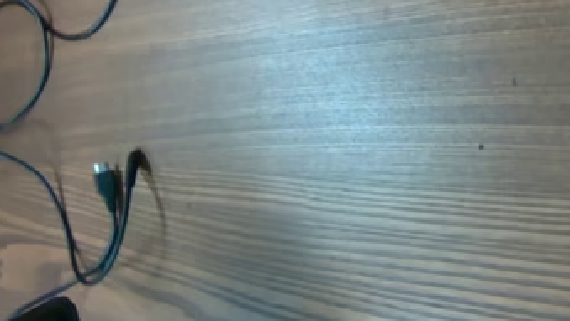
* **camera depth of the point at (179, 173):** 53.1 centimetres.
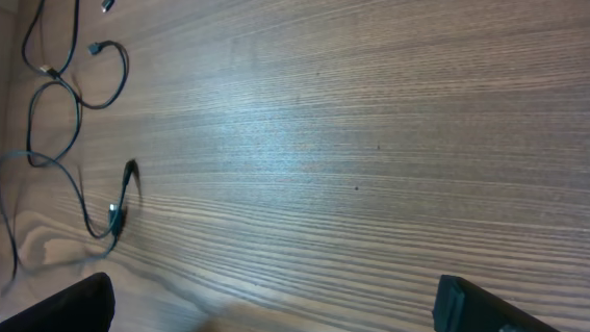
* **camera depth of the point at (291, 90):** 40.9 centimetres.
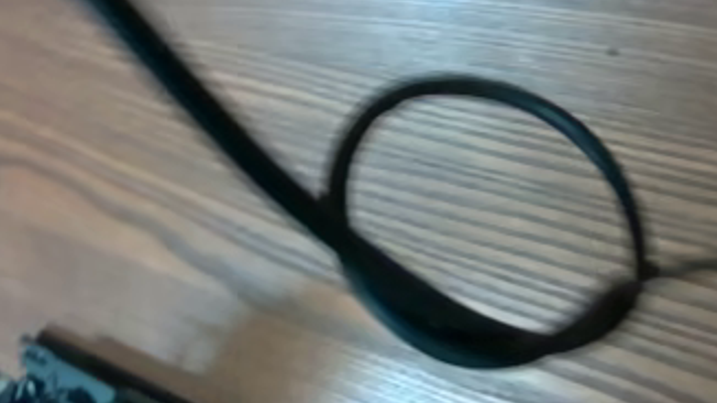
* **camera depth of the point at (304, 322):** 41.7 centimetres.
